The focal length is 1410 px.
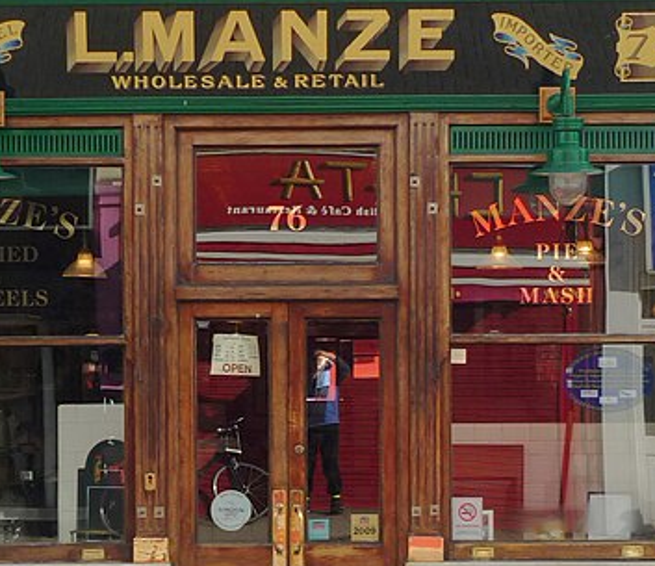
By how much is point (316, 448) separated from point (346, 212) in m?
1.42

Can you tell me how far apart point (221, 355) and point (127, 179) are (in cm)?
119

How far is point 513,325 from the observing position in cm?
849

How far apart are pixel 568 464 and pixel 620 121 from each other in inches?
81.5

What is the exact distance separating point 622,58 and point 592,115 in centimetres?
37

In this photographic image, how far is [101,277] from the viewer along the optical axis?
8.45 meters

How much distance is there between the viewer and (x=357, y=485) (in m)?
8.43

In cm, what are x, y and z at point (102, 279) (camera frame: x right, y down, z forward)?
(-135, -2, 845)

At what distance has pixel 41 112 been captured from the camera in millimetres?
8332

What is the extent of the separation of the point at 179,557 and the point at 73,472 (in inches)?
32.5

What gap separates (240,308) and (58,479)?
4.95ft

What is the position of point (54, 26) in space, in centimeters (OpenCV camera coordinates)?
(-160, -150, 834)

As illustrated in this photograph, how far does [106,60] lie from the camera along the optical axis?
8.33 meters

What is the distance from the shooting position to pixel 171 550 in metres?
8.26

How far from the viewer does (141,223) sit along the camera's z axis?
27.5ft

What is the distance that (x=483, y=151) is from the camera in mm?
8433

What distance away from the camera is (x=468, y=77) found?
8390 mm

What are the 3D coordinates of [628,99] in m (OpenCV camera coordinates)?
(1.77, -1.08, 8.43)
